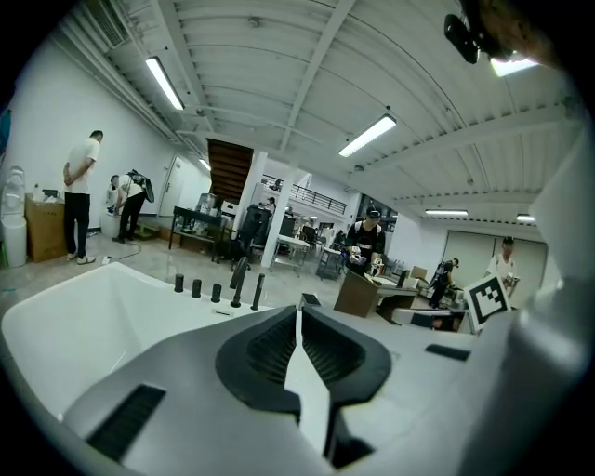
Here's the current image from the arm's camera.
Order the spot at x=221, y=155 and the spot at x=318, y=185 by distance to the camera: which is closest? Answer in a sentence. The spot at x=221, y=155 is in front.
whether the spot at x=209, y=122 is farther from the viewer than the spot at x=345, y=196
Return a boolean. false
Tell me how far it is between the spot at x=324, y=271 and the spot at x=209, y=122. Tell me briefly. Approximately 4.41 m.
